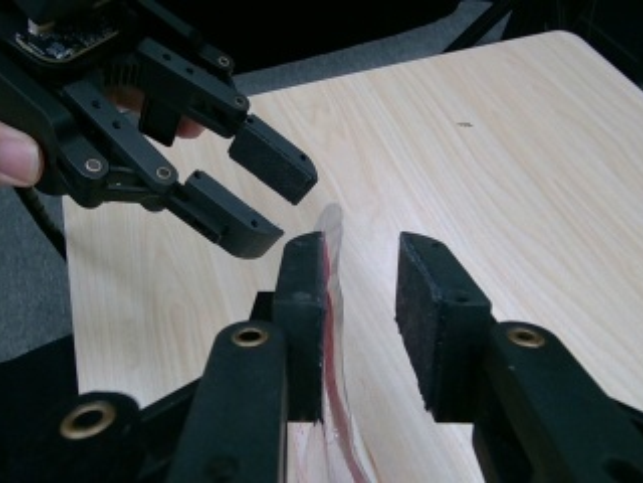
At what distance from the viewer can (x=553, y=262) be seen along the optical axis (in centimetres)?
35.0

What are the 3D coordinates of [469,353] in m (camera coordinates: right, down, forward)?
(0.026, 0.020, 0.077)

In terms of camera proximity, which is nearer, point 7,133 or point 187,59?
point 7,133

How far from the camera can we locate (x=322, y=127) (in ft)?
1.387

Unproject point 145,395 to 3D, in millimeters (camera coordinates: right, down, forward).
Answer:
(-115, 101, 287)

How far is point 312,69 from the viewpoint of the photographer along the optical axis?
1354 millimetres

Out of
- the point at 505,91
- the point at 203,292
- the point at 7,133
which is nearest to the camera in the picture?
the point at 7,133

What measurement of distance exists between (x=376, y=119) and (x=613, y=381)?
11.58 inches

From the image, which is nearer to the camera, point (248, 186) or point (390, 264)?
point (390, 264)

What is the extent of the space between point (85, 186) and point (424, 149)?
32.5 centimetres

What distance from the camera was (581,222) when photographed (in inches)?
14.67

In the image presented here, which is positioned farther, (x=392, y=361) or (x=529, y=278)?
(x=529, y=278)

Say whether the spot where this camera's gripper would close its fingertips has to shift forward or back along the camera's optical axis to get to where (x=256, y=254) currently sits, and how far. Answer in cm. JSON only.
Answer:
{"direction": "forward", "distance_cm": 6.5}

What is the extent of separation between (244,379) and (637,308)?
372mm

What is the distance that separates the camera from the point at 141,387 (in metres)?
0.289

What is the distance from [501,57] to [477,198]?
21.2cm

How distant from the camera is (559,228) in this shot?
1.209 ft

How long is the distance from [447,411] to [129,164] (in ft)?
0.433

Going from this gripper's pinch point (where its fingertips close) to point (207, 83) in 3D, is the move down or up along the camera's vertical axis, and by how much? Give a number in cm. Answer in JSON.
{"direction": "up", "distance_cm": 7.4}

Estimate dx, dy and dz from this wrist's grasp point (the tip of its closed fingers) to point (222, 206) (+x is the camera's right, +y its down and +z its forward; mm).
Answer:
(-46, -19, 50)

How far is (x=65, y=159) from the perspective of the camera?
0.147 metres

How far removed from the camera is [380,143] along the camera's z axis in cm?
41.4

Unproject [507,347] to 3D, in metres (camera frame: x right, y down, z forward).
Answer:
(0.029, 0.017, 0.069)

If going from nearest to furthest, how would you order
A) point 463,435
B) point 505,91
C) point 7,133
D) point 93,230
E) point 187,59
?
point 7,133 → point 187,59 → point 463,435 → point 93,230 → point 505,91

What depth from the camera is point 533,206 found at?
0.380 m

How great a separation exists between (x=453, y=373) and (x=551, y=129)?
1.413 feet

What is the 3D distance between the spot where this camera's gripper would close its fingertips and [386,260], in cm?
23.9
